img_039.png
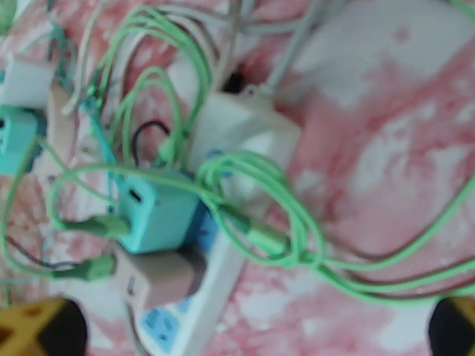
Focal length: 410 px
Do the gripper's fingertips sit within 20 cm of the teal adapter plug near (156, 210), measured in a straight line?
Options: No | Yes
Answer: Yes
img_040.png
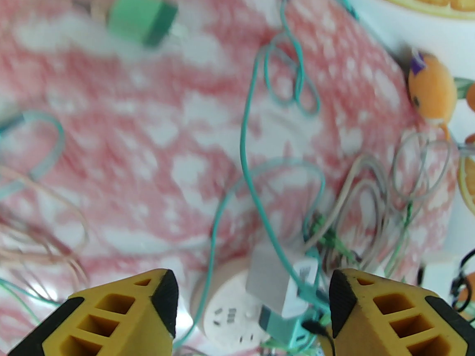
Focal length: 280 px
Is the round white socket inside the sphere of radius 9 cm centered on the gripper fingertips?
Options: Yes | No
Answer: No
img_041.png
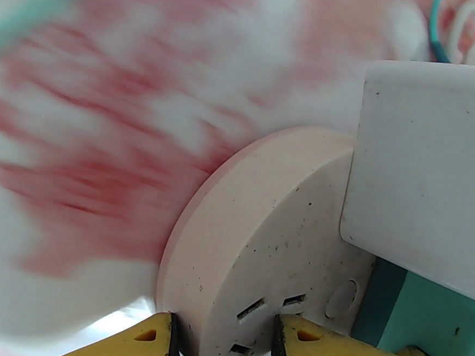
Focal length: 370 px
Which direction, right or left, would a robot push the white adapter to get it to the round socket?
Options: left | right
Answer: left
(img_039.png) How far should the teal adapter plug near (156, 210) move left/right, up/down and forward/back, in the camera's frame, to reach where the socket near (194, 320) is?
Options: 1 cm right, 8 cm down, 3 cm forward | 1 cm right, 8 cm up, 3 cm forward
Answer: 1 cm right, 8 cm down, 3 cm forward
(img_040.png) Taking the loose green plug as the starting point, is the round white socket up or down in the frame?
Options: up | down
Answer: down
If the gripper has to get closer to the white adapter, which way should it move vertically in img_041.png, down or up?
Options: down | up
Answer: up
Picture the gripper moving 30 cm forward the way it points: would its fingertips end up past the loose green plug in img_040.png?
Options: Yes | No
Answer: Yes
